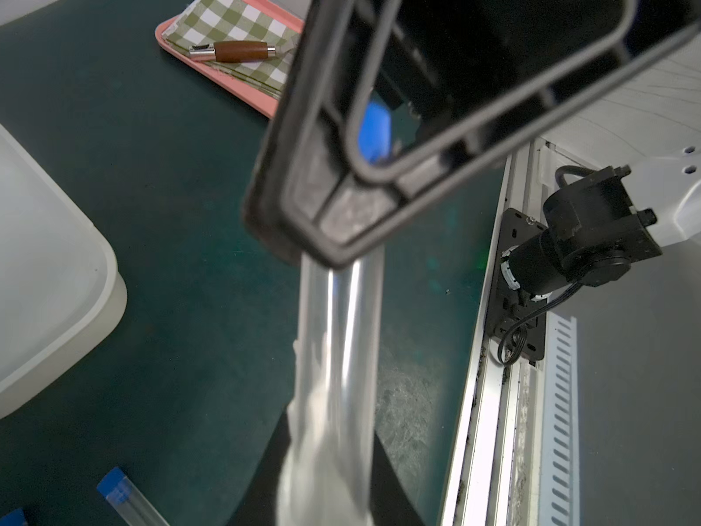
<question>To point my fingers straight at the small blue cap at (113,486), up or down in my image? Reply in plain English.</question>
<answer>Camera frame says down.</answer>
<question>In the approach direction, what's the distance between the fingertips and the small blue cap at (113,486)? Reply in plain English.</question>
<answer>Roughly 5.9 cm ahead of the tips.</answer>
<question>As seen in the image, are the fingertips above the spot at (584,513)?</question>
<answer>Yes.</answer>
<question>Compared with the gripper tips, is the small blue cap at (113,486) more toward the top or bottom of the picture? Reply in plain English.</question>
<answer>The small blue cap at (113,486) is nearer the bottom of the picture than the gripper tips.</answer>
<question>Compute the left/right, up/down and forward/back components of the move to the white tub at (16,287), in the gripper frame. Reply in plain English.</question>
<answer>You'd move 27.5 cm left, 5.7 cm down and 16.1 cm forward.</answer>
